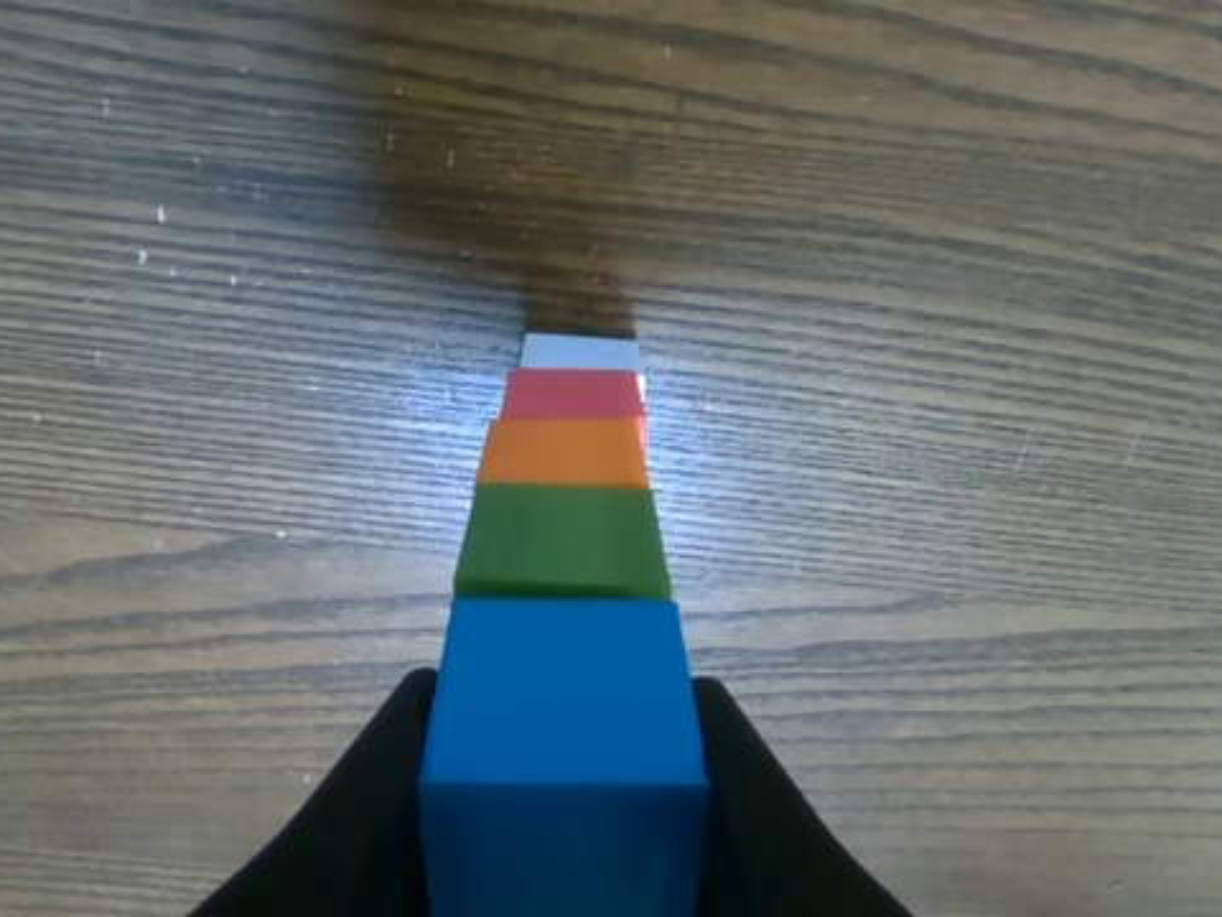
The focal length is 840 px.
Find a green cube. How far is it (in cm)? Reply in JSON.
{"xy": [561, 543], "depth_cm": 10.7}
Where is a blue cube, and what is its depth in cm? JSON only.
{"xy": [566, 788], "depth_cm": 7.5}
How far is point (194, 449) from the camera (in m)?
0.20
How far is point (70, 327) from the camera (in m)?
0.19
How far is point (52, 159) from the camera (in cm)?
17.8
